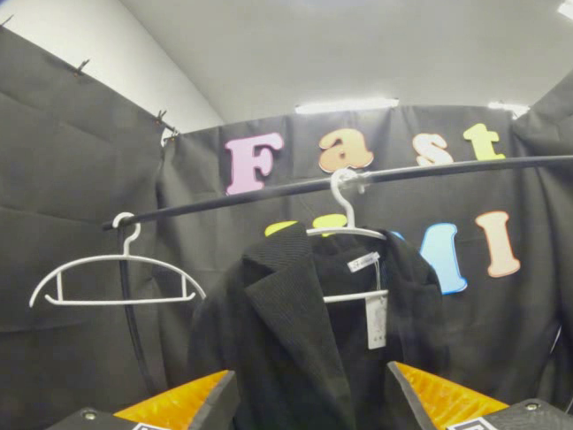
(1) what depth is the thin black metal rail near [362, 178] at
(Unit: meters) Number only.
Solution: 0.411
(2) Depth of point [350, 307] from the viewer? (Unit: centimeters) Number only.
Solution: 37.6
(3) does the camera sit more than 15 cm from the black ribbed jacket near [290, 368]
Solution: Yes.
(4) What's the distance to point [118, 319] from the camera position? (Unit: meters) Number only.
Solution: 0.849
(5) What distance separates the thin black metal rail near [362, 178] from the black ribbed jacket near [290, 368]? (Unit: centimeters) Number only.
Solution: 31.1
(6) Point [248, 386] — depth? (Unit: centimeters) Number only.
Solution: 24.5
